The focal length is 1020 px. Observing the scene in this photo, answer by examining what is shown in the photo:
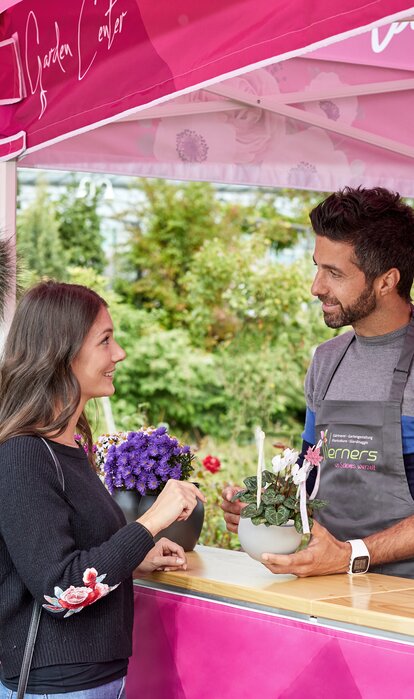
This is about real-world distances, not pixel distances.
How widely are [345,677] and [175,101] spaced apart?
105 inches

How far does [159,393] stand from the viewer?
10.7 meters

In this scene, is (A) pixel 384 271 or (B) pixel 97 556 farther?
(A) pixel 384 271

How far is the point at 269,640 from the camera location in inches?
88.4

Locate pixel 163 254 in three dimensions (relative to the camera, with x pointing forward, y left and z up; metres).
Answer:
(11.07, 0.47, 1.03)

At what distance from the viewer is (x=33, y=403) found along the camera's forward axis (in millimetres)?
2148

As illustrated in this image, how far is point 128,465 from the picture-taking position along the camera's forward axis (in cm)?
281

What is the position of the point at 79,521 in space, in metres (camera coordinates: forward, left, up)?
(2.11, 0.26, -0.36)

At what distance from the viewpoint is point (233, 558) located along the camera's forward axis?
2.77 meters

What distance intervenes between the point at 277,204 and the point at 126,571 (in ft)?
30.9

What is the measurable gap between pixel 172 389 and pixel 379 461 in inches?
303

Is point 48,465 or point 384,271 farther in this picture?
point 384,271

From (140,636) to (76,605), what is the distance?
0.68 meters

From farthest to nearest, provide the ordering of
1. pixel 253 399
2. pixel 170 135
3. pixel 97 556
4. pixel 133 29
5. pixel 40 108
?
pixel 253 399 → pixel 170 135 → pixel 40 108 → pixel 133 29 → pixel 97 556

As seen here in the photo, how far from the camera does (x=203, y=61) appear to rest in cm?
230

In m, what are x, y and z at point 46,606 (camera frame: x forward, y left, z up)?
(2.02, 0.32, -0.51)

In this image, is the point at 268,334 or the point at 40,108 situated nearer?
the point at 40,108

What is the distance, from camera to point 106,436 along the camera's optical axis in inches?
118

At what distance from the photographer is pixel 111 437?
2.99 meters

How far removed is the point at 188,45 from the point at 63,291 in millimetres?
649

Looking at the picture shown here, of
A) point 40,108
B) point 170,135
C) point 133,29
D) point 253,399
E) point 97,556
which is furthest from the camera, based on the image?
point 253,399

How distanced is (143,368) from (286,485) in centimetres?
822

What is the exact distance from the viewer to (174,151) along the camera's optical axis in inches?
170
